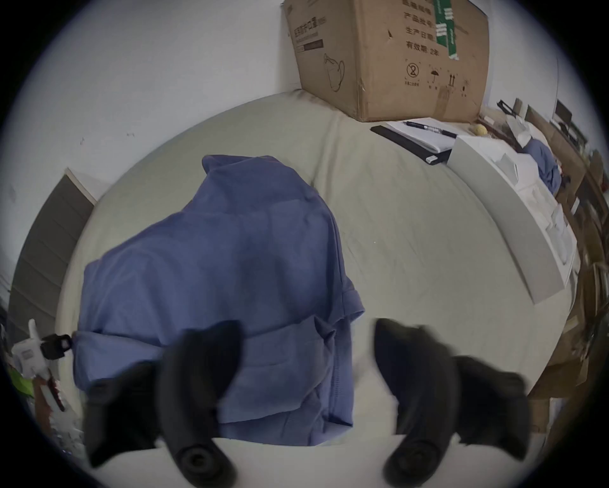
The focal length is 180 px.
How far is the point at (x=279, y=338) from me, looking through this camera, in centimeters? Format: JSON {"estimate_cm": 14.8}
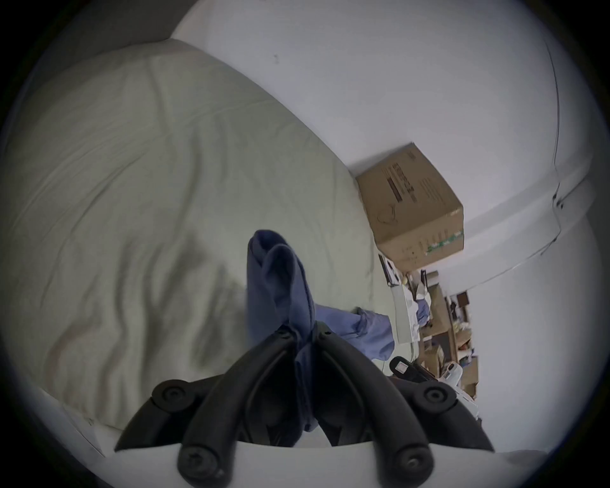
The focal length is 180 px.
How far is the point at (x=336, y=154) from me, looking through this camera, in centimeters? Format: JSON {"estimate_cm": 107.6}
